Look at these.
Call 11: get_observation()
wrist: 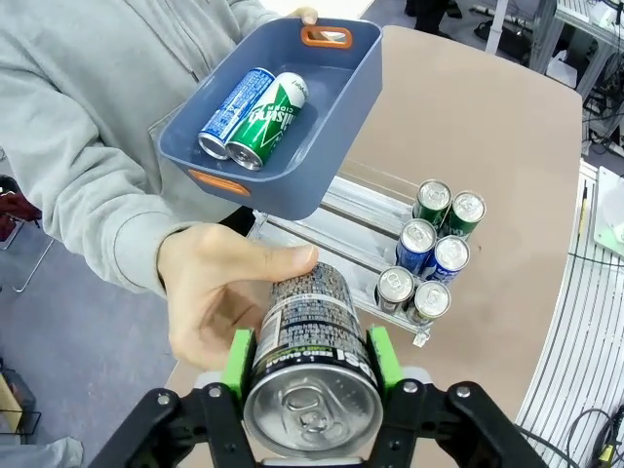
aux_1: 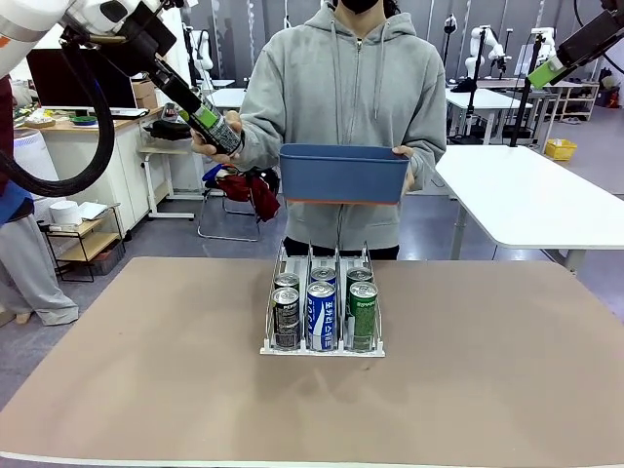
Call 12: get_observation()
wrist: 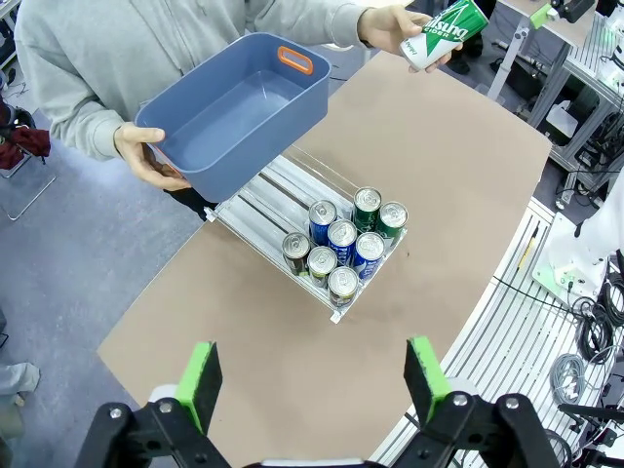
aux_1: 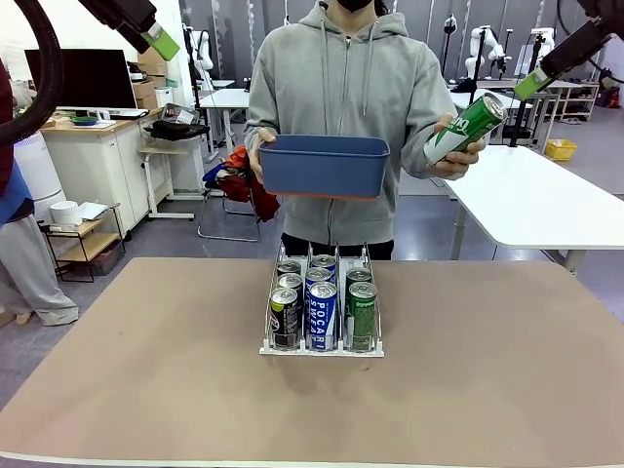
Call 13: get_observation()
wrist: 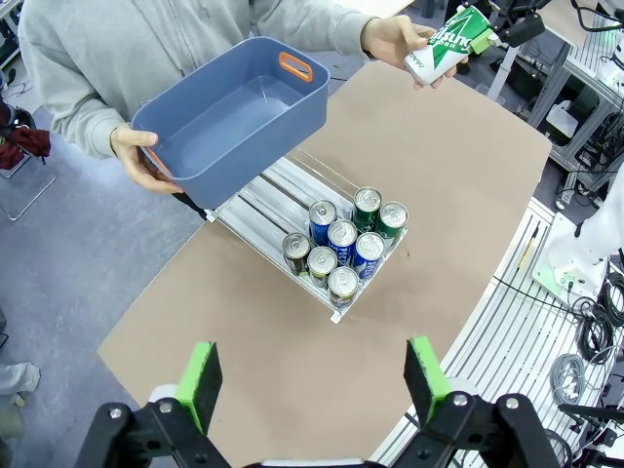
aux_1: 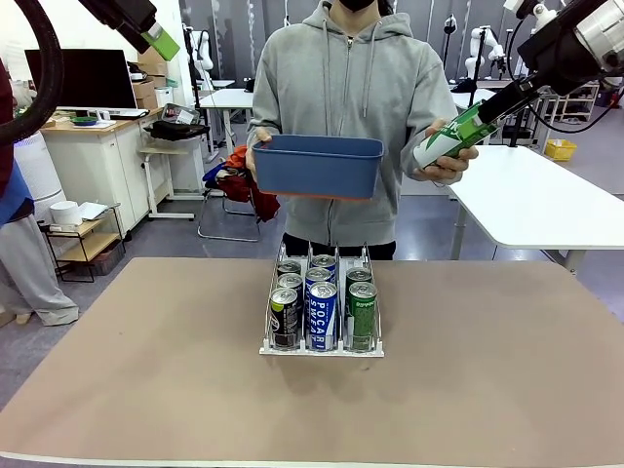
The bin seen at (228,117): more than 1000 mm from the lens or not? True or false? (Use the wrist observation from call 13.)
false
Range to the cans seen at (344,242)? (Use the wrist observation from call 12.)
about 602 mm
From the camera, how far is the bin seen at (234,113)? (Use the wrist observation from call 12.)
about 582 mm
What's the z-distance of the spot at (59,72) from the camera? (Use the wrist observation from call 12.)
about 467 mm
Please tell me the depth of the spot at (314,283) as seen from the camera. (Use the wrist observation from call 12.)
about 707 mm
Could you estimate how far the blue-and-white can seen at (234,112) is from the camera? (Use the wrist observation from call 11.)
about 405 mm
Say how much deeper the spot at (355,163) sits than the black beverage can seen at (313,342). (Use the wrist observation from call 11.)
about 585 mm
